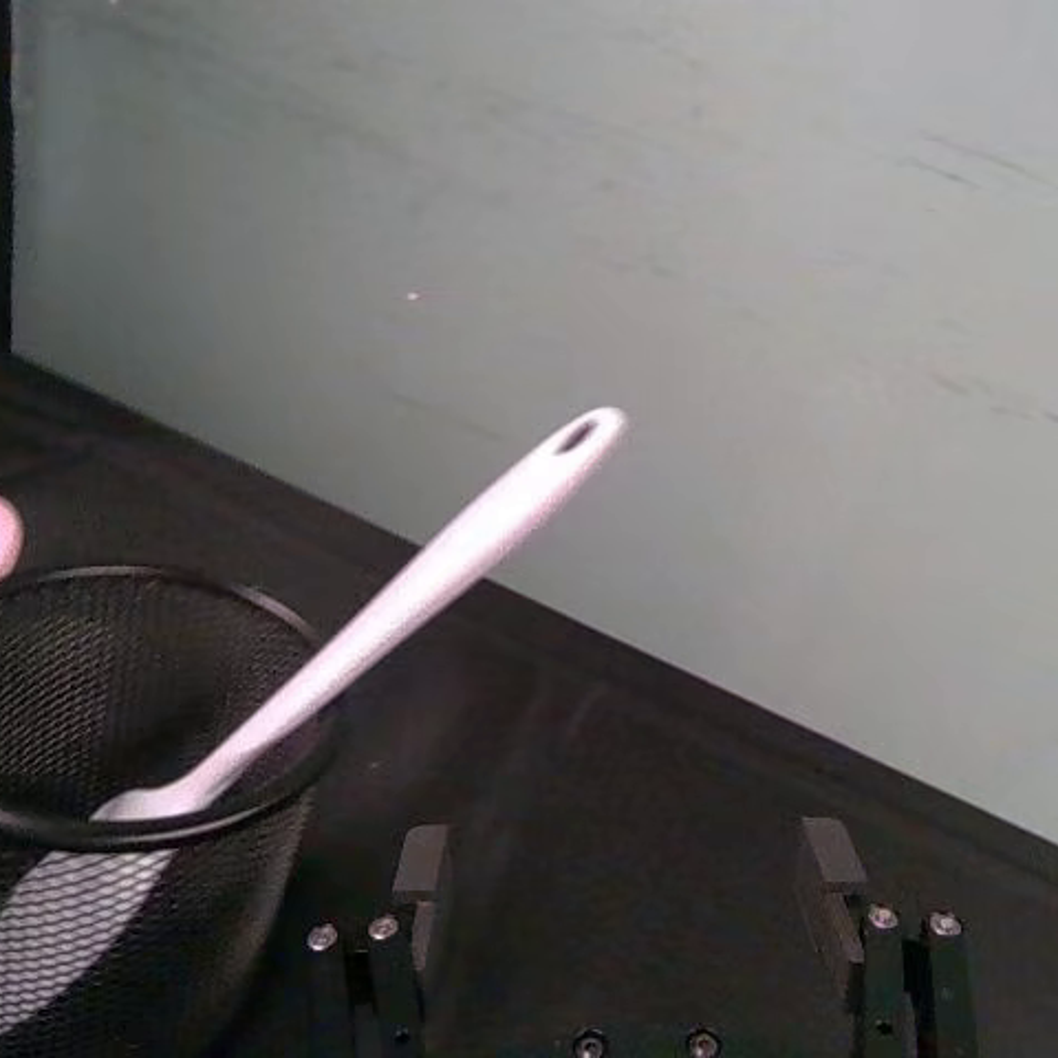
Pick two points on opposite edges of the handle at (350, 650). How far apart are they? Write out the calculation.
Physical span ≈ 13.4 cm
Edge pixels: (186, 796), (621, 412)
Span in pixels = √((621 - 186)² + (796 - 412)²) = 580 px
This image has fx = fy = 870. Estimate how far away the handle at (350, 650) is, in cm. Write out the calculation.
Depth = focal length · physical span / span in pixels = 870 · 13.4 / 580 = 20.1 cm
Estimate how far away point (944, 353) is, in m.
0.638
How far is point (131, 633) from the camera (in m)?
0.217
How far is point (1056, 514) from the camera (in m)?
0.656
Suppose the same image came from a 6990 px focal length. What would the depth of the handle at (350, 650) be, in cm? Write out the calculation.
Depth = focal length · physical span / span in pixels = 6990 · 13.4 / 580 = 161.5 cm
